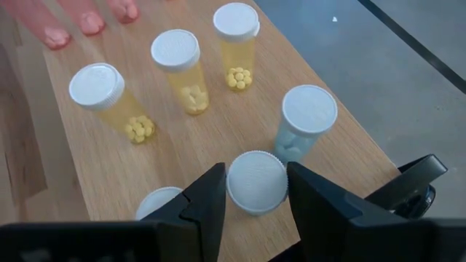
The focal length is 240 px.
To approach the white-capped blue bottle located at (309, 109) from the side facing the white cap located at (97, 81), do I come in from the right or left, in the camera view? left
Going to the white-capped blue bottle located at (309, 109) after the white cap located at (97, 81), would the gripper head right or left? right
